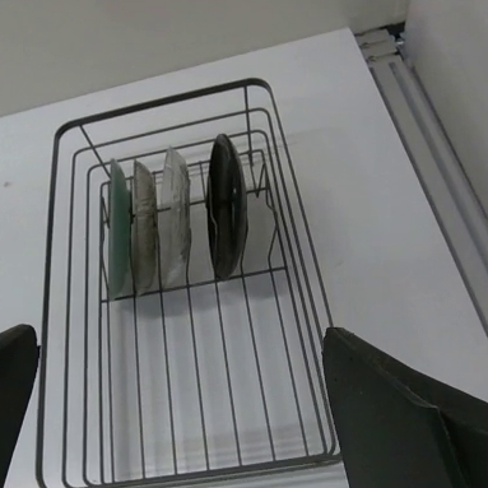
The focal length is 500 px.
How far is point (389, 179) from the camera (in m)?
0.58
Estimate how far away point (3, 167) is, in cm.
72.4
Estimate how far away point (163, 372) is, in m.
0.53
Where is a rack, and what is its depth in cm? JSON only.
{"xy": [187, 381], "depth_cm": 51.5}
